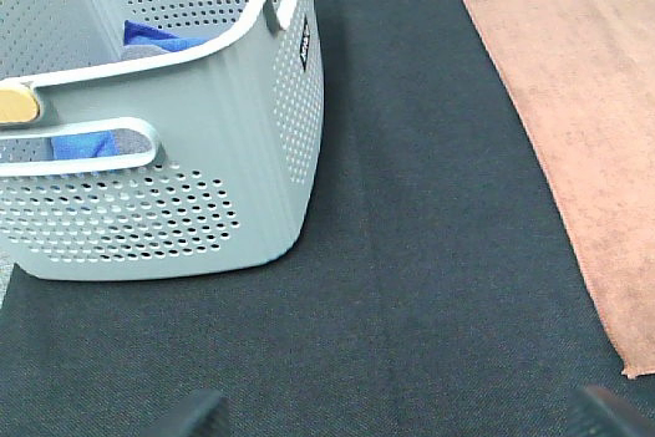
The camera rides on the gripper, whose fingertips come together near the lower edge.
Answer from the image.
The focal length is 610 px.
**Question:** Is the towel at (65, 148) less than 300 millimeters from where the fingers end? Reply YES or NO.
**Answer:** NO.

